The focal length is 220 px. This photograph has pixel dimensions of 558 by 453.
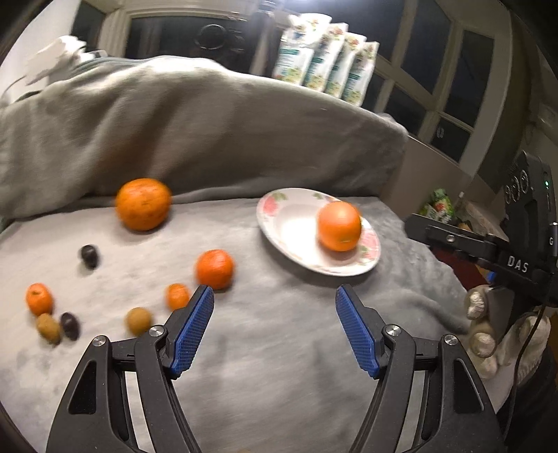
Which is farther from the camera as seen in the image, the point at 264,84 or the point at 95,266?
the point at 264,84

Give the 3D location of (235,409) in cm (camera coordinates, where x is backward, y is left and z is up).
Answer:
(-12.0, 3.0, -13.6)

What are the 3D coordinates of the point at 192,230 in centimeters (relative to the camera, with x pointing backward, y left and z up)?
(-26.0, 10.5, 0.1)

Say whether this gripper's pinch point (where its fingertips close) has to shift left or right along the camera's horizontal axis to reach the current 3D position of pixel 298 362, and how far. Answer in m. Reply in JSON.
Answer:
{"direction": "right", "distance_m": 0.021}

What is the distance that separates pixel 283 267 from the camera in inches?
9.89

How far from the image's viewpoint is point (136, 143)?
0.224 meters

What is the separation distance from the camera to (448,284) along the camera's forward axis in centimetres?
28.7

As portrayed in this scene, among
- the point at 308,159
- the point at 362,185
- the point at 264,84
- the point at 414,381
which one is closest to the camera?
the point at 414,381

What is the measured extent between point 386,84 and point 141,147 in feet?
5.030

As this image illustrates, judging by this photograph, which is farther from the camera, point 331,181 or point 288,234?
point 331,181

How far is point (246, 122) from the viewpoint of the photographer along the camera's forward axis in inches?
10.50

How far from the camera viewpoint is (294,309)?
208 millimetres

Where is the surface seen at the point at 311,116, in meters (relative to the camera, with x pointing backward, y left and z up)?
(-0.301, -0.059, 0.183)

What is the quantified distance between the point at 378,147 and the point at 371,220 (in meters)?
0.159

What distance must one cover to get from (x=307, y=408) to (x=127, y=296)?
19.3 cm

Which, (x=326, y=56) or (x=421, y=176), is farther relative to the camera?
(x=421, y=176)

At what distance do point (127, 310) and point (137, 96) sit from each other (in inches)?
9.53

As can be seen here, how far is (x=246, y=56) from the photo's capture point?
0.307 meters

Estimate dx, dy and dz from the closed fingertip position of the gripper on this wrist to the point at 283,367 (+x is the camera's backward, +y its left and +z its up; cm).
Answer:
(-2.7, -0.7, -8.1)

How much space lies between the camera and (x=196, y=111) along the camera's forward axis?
0.234 metres

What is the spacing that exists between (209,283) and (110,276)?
0.374 ft

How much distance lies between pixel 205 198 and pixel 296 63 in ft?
1.212

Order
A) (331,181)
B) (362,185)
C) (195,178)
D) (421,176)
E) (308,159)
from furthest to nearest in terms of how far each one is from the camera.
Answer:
(421,176) > (362,185) > (331,181) > (308,159) > (195,178)

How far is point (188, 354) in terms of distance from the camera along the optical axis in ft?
0.242

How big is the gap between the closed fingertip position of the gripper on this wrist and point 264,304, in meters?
0.086

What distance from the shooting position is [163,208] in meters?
0.236

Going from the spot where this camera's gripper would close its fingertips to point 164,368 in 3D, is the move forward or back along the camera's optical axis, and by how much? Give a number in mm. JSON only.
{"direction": "back", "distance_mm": 72}
